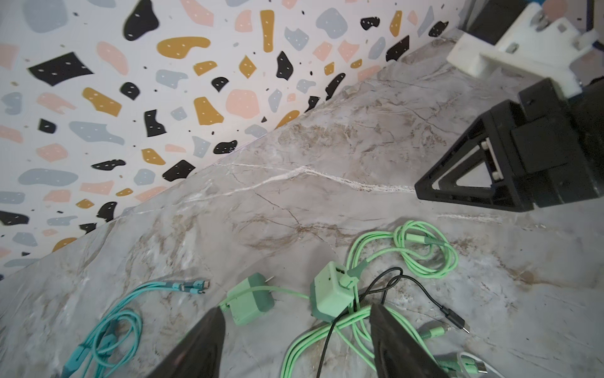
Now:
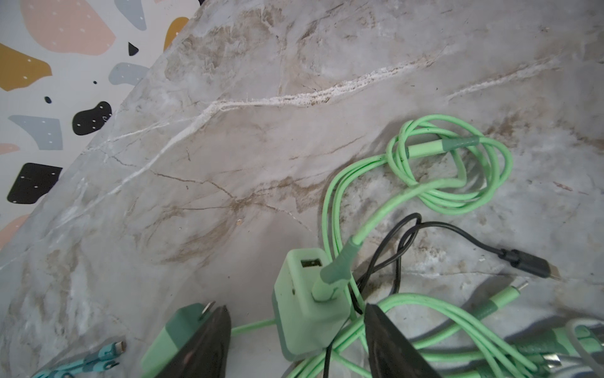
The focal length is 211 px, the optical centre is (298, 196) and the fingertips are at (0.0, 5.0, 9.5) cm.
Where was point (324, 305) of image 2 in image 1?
[344, 290]
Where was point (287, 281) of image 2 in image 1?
[326, 274]
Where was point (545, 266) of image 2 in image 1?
[462, 322]
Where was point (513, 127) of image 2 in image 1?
[468, 245]
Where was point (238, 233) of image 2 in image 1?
[297, 245]
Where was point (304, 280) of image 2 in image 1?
[336, 275]
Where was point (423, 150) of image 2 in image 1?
[413, 238]
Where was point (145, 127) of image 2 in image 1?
[257, 164]
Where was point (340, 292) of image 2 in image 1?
[353, 285]
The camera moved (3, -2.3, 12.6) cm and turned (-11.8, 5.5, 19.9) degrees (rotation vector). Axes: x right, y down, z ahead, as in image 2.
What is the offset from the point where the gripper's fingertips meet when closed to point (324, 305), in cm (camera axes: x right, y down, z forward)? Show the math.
Same point in image 1: (344, 290)
Lens distortion: small
Corrected for the turn = (344, 290) rotated by (11.8, -5.5, -19.9) degrees = (341, 225)
Shift in y = 225 − 305 = -80 px
Pixels from centre = 225 − 196 = 29 px
Depth = (focal length × move down − pixels from centre × move ahead) / shift = (211 × (-2.3) − 29 × 12.6) / (-80) = (-485.3 − 365.4) / (-80) = -850.7 / (-80) = 10.6 cm
Right of the camera ≈ 1.3 cm
Down from the camera ≈ 5.1 cm
Offset = (right, down, depth) − fingertips = (1.3, 5.1, 10.6) − (0.0, 5.0, 9.5) = (1.3, 0.1, 1.1) cm
Is that point where the fingertips would close? maybe
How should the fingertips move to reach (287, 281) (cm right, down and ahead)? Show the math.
Same point in image 1: (326, 274)
Lens distortion: small
Corrected for the turn = (326, 274) rotated by (11.8, -5.5, -19.9) degrees = (321, 218)
Shift in y = 218 − 281 = -63 px
Pixels from centre = 218 − 196 = 22 px
Depth = (focal length × move down − pixels from centre × move ahead) / shift = (211 × (-2.3) − 22 × 12.6) / (-63) = (-485.3 − 277.2) / (-63) = -762.5 / (-63) = 12.1 cm
Right of the camera ≈ -0.7 cm
Down from the camera ≈ 4.6 cm
Offset = (right, down, depth) − fingertips = (-0.7, 4.6, 12.1) − (0.0, 5.0, 9.5) = (-0.7, -0.4, 2.6) cm
Is that point where the fingertips would close? no
